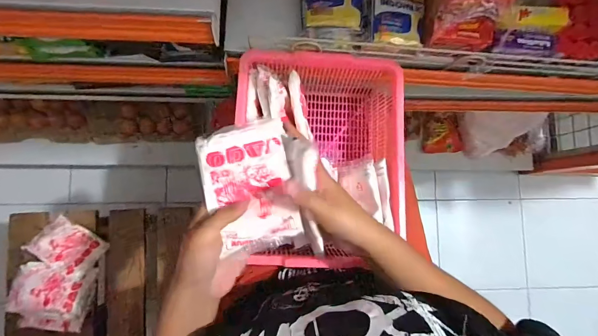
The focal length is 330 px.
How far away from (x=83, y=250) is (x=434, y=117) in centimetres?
93.8

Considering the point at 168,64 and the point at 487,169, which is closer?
the point at 168,64

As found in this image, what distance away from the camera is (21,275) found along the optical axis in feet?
1.99

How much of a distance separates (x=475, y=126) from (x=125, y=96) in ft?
3.03

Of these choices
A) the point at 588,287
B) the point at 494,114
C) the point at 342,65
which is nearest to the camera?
the point at 342,65

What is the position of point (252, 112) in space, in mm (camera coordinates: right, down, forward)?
(-66, -78, 460)

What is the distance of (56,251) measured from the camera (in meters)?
0.62

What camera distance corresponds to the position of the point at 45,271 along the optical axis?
0.61 m

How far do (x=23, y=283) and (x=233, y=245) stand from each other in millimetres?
533

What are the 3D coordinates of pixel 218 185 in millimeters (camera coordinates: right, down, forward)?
(-78, 17, 315)

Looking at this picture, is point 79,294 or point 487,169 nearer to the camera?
point 79,294

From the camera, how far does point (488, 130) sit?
0.95 m

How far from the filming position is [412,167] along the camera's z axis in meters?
1.08

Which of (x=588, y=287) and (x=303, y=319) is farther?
(x=588, y=287)

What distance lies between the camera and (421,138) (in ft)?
3.35

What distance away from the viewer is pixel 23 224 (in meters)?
0.64

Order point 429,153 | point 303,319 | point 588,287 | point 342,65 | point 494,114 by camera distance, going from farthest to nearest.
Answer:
point 588,287, point 429,153, point 494,114, point 342,65, point 303,319

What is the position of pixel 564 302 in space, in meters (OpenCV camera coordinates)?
(1.034, 0.523, 1.271)

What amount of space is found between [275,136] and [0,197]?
121.7 cm

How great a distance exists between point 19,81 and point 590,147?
1.41 meters

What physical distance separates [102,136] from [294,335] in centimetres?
94.6

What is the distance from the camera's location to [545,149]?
106.2 centimetres

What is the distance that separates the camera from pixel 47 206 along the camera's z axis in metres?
1.13
